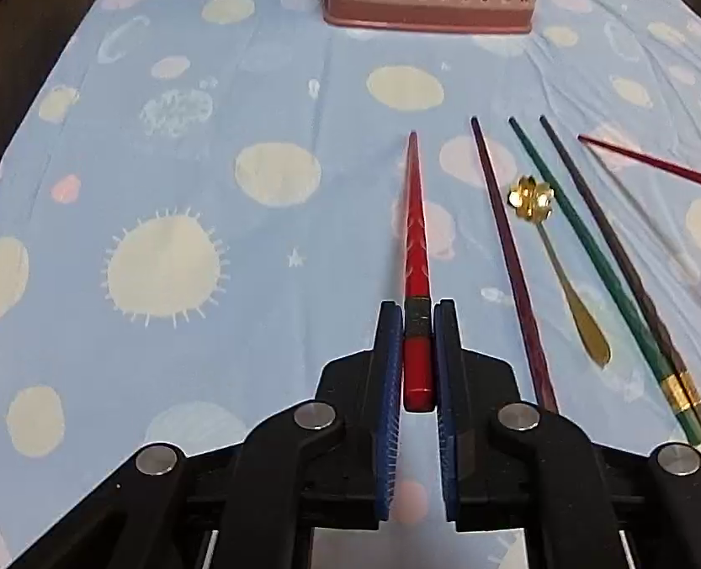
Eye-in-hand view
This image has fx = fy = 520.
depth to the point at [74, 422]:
8.2 inches
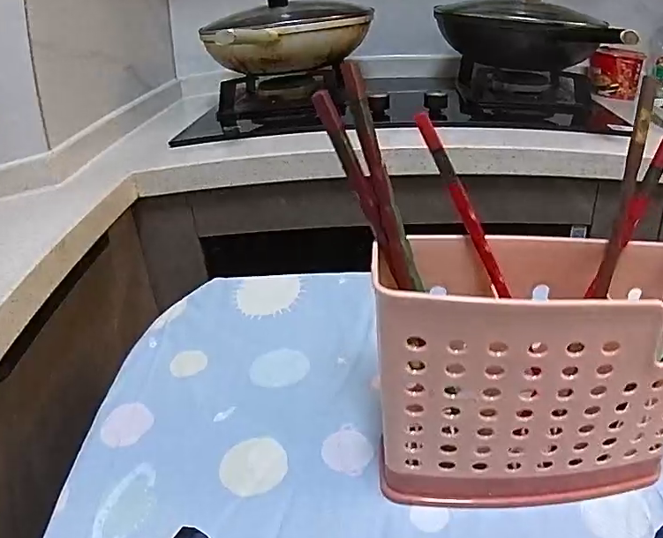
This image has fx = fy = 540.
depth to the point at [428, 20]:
45.6 inches
